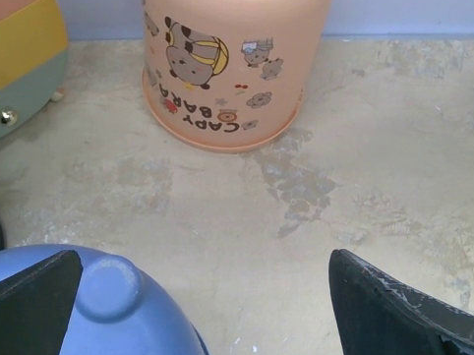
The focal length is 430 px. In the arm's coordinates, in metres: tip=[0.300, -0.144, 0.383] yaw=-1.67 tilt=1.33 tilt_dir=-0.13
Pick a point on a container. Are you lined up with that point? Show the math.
Container: at (237, 1)
Going straight down, the gripper lands at: (193, 325)
Gap right in the image ~ 0.029 m
Gap up in the image ~ 0.284 m
Image right, in the arm's axes = (cos(yaw), sin(yaw)) = (cos(-1.67), sin(-1.67)) = (-0.099, -0.995)
Image up, in the arm's axes = (-sin(yaw), cos(yaw)) = (0.995, -0.099)
Move = gap right * image right + gap up * image up = 0.029 * (-0.099, -0.995) + 0.284 * (0.995, -0.099) = (0.280, -0.057) m
Target = tip + move = (0.300, -0.144) + (0.280, -0.057) = (0.580, -0.201) m
Distance to move = sqrt(0.280**2 + (-0.057)**2) = 0.286 m
Lined up (within 0.02 m)? 0.286 >= 0.02, so no
